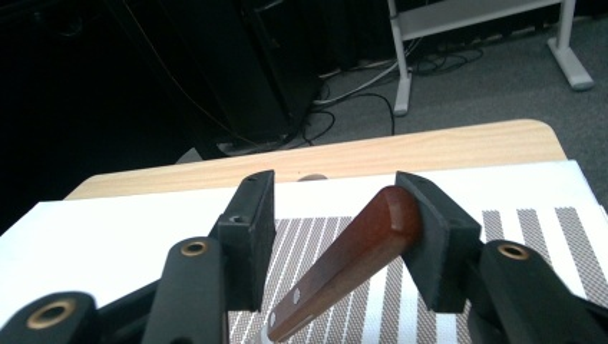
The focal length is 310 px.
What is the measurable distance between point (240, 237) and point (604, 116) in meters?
1.610

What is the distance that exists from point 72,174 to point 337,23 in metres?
1.705

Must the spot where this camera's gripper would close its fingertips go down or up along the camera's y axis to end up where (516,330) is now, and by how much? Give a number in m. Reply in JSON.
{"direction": "down", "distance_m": 0.019}

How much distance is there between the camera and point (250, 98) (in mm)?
1558

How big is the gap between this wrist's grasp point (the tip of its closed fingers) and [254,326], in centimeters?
17.4

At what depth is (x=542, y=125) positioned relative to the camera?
31.7 centimetres

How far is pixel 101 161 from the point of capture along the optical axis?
4.121ft

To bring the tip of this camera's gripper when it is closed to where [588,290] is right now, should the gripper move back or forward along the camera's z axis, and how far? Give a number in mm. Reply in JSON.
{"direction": "forward", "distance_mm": 67}

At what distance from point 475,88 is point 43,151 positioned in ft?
6.226

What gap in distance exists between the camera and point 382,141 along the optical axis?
389 mm

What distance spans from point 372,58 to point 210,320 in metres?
2.333

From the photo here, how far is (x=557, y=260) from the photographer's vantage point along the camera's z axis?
0.197 metres

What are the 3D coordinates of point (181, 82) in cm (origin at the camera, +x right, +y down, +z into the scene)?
(-58.3, -42.7, 148.5)

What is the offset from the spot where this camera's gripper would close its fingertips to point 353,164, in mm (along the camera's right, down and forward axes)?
(51, -16, 261)

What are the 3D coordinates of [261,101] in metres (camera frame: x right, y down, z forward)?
(-0.210, -0.356, 1.571)

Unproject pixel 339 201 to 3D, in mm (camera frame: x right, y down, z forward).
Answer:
(35, 29, 307)

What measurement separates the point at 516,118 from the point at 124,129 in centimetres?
170.0

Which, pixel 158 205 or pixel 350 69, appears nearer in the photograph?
pixel 158 205

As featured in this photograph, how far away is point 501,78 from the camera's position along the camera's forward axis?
5.198ft

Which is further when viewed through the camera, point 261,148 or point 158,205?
point 261,148

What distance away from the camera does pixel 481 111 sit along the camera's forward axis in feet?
4.736

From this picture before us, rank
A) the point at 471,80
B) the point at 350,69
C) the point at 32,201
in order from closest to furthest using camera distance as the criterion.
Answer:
the point at 32,201 → the point at 471,80 → the point at 350,69

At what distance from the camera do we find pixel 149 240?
14.66 inches

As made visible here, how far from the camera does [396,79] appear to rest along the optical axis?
193.4 centimetres

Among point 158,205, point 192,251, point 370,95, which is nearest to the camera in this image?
point 192,251

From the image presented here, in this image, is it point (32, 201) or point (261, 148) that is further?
point (261, 148)

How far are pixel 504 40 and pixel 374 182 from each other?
81.73 inches
